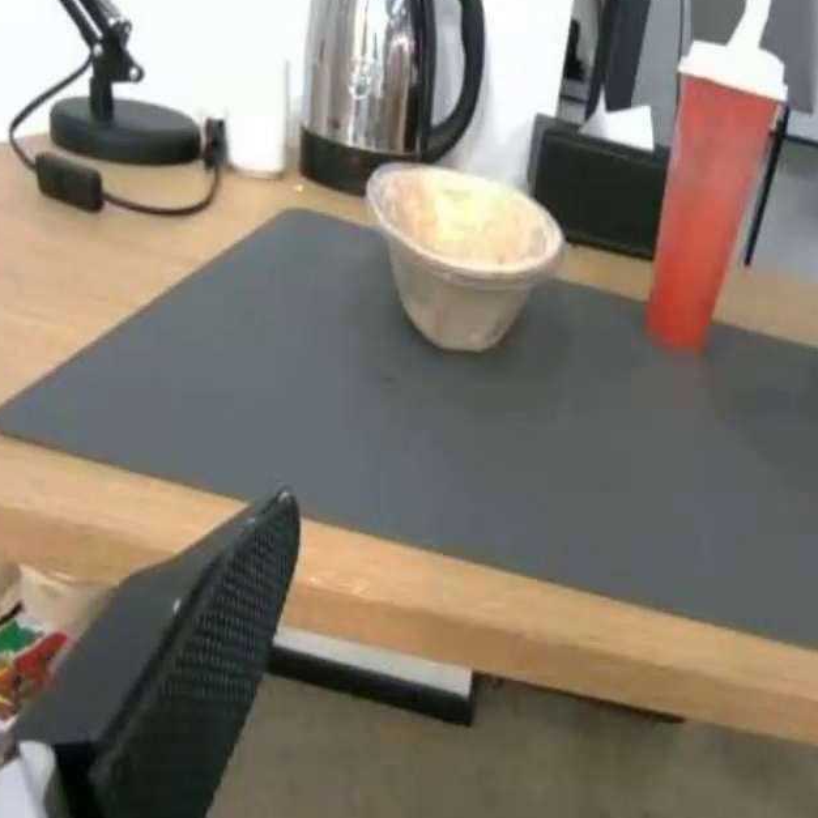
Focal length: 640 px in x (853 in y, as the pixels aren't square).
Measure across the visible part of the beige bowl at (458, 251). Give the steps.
Actual size ≈ 15.0 cm
Edge pixels: (370, 180), (523, 304)
Apparent size = √((523 - 370)² + (304 - 180)²) = 197 px
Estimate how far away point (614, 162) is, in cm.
76.1
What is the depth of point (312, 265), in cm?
55.9
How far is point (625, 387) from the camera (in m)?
0.498
